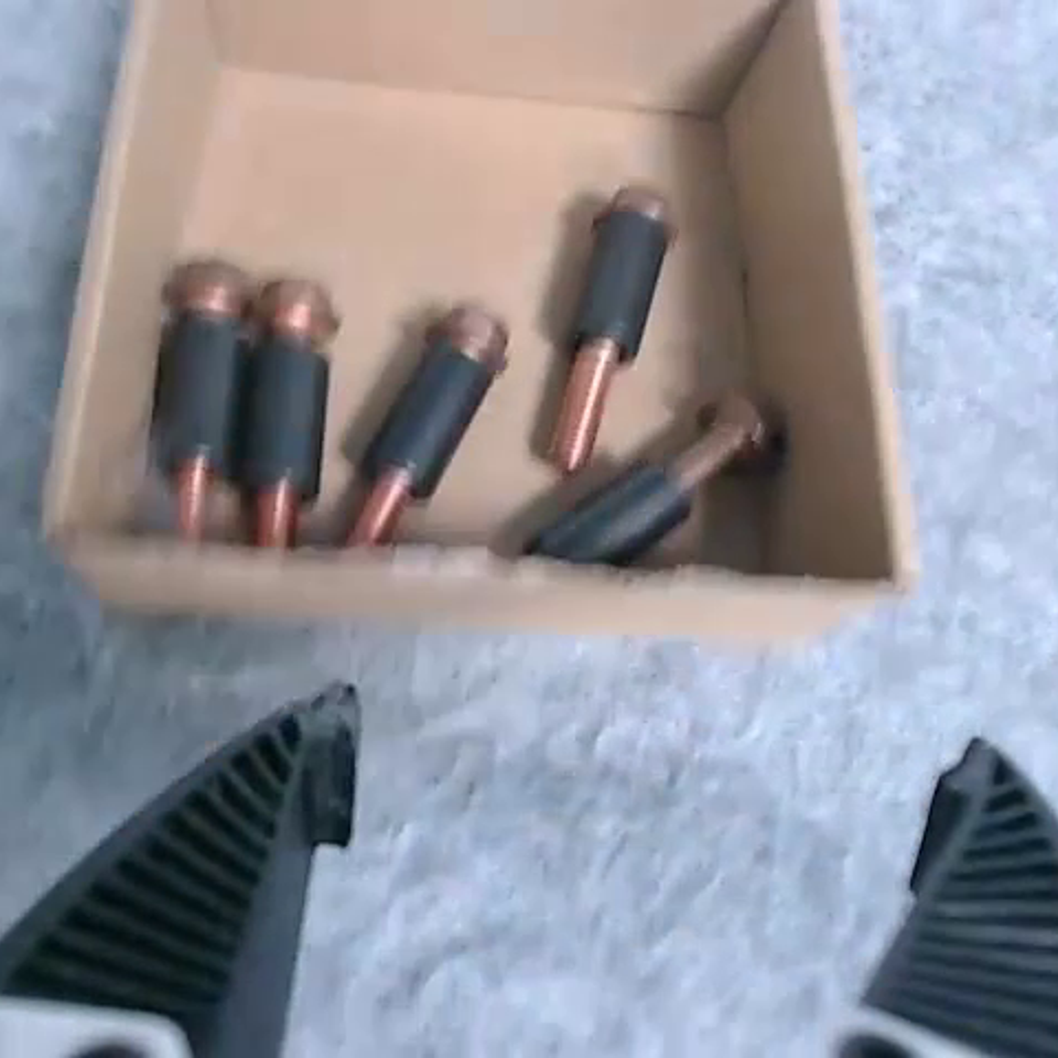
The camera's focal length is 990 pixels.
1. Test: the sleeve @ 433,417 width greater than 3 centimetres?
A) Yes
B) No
B
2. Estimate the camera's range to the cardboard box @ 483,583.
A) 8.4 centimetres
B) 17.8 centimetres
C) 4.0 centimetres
B
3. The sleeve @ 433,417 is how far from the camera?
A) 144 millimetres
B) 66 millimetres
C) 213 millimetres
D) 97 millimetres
C
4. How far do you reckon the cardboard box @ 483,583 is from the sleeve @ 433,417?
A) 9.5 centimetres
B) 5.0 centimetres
B
